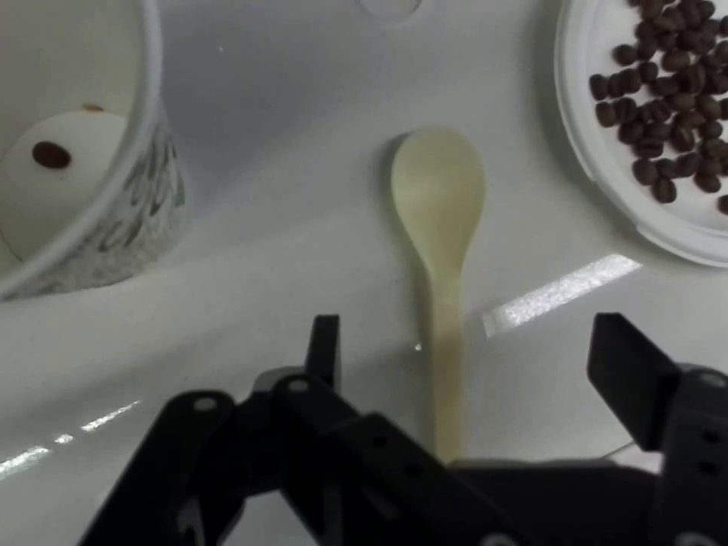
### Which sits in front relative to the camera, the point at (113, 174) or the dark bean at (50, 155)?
the point at (113, 174)

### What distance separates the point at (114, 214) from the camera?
9.5 cm

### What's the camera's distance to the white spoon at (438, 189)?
21.1 cm

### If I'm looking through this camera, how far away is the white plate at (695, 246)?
21.7 cm

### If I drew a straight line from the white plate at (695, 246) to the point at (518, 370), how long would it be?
8.6 cm

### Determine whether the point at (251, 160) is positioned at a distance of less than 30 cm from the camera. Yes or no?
yes

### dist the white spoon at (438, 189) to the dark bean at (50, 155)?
13.4 cm

